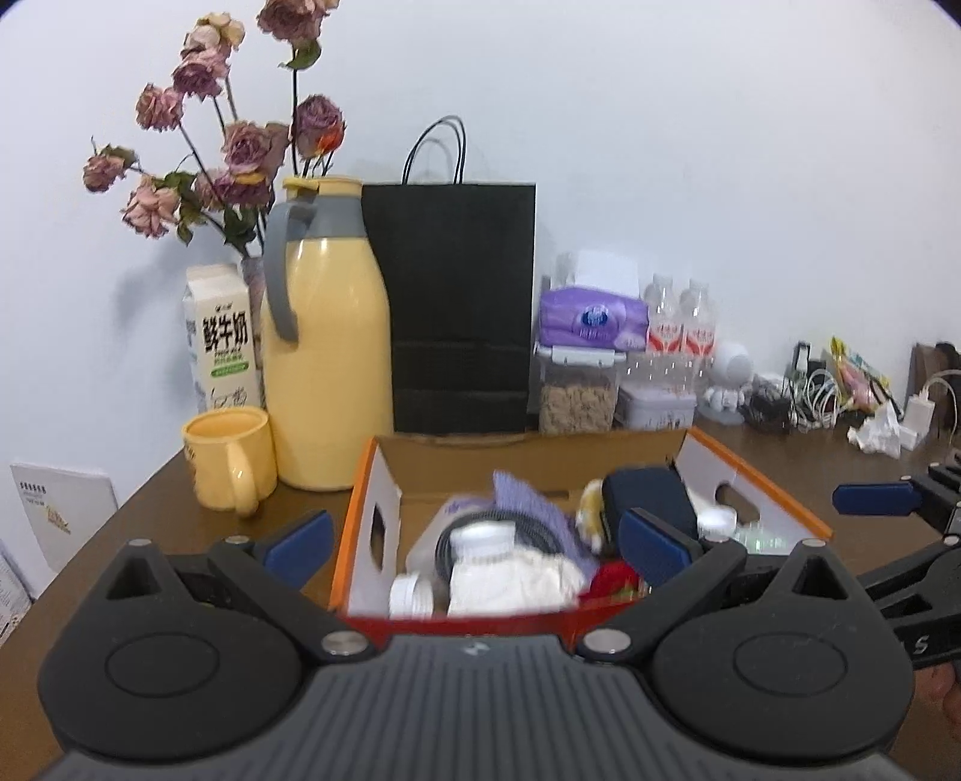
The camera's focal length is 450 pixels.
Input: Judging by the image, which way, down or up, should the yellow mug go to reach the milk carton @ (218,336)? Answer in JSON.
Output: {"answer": "up"}
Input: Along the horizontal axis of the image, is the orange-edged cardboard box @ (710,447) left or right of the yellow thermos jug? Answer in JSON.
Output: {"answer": "right"}
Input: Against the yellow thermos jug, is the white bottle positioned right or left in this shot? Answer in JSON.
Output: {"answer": "right"}
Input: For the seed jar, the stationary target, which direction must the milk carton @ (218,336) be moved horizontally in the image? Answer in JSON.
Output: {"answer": "right"}
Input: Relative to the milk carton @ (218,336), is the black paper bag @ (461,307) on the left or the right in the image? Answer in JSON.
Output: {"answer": "right"}
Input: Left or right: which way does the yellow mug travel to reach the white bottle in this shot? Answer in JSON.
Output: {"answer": "right"}
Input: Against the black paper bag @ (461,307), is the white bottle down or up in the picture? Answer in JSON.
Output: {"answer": "down"}
